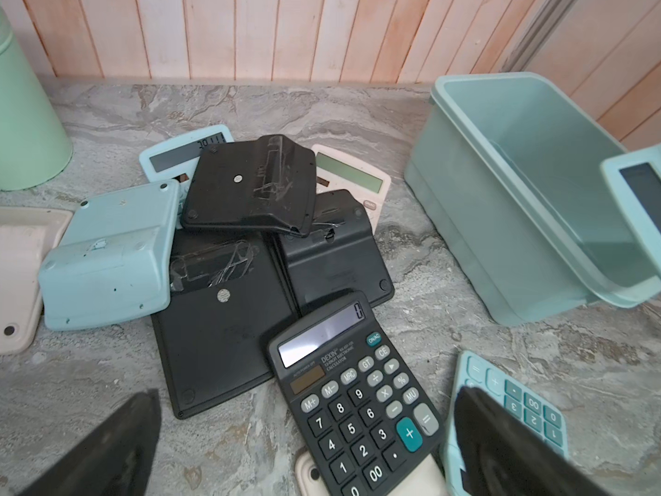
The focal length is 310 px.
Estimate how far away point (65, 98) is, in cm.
43.9
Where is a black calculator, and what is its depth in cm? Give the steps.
Pixel: (363, 409)
Opposite edges: (301, 430), (408, 369)
Span in pixels = sqrt((408 - 301)**2 + (430 - 369)**2) = 123 px
Real span ~ 11.3 cm
Depth = focal length * real span / span in pixels = 310 * 11.3 / 123 = 28.5 cm
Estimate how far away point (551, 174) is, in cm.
44.6
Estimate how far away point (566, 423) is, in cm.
32.6
